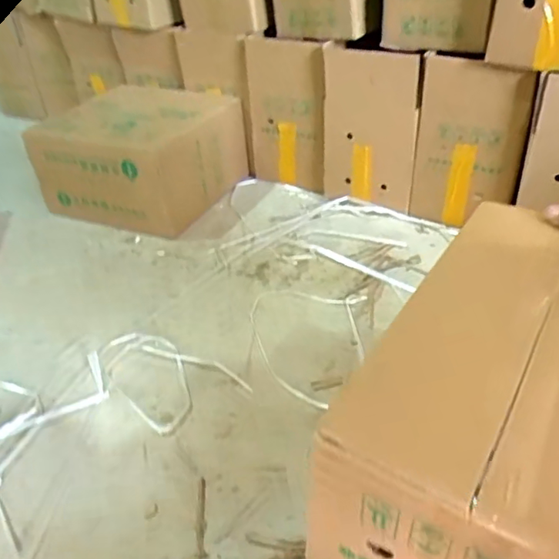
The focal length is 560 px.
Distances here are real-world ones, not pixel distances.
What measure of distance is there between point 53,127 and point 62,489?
80.4 centimetres

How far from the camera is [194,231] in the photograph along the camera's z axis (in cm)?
118.3

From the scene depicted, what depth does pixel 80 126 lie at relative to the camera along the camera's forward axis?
1.182 metres

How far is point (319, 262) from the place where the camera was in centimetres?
108.2

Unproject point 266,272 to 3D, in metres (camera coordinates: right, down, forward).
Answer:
(-0.024, -0.012, 1.060)

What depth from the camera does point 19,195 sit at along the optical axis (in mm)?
1314

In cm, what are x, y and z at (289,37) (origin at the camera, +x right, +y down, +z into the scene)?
(2.2, -50.8, 116.7)

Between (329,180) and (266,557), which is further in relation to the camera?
(329,180)

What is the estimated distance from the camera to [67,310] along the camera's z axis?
0.946 m

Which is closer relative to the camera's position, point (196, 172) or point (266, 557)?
point (266, 557)

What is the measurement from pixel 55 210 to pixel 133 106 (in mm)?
302

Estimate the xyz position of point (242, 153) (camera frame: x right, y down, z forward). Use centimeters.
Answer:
(-8.7, -29.2, 128.8)

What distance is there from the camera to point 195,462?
0.702m

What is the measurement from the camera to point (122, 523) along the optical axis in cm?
63.0

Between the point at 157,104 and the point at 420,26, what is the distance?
0.567 meters

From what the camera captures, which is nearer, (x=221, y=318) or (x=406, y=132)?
(x=221, y=318)

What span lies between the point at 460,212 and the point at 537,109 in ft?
0.778

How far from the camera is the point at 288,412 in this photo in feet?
2.516

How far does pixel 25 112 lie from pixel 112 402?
1259 millimetres

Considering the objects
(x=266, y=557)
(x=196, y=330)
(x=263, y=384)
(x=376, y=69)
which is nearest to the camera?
(x=266, y=557)

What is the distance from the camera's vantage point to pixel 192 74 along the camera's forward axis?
1279 millimetres

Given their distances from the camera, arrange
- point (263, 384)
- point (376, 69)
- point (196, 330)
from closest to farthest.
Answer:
point (263, 384) < point (196, 330) < point (376, 69)

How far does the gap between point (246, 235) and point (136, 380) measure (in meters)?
0.434
